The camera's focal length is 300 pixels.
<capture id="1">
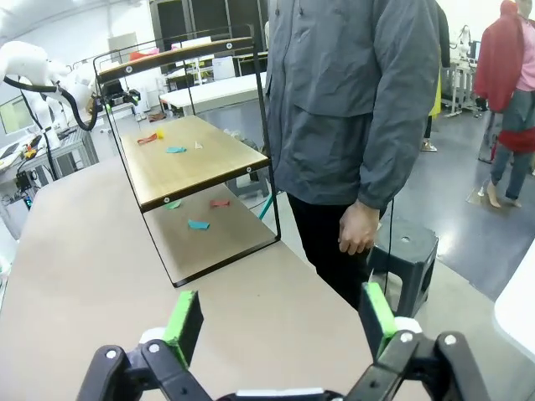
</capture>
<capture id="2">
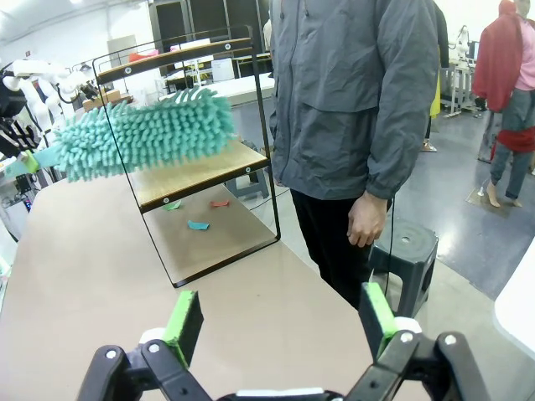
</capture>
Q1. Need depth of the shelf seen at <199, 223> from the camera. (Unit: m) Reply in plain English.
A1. From the viewpoint of this photo, the shelf seen at <199, 223> is 0.620 m away.

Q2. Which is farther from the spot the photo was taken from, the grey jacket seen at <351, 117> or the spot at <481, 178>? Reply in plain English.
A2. Of the two, the grey jacket seen at <351, 117> and the spot at <481, 178>, the farther is the spot at <481, 178>.

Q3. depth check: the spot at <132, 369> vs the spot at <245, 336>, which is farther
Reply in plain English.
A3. Of the spot at <132, 369> and the spot at <245, 336>, the one sitting further away is the spot at <245, 336>.

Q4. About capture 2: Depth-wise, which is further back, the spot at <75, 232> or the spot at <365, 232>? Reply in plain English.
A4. Of the spot at <75, 232> and the spot at <365, 232>, the more distant from the viewpoint is the spot at <75, 232>.

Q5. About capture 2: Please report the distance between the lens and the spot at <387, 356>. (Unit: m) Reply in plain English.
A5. The camera is separated from the spot at <387, 356> by 0.083 m.

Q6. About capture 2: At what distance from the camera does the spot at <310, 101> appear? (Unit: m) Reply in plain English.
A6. In camera coordinates, the spot at <310, 101> has a depth of 0.578 m.

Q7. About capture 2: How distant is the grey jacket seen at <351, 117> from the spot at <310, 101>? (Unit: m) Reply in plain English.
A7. A string stretched from the spot at <310, 101> to the grey jacket seen at <351, 117> would measure 0.091 m.

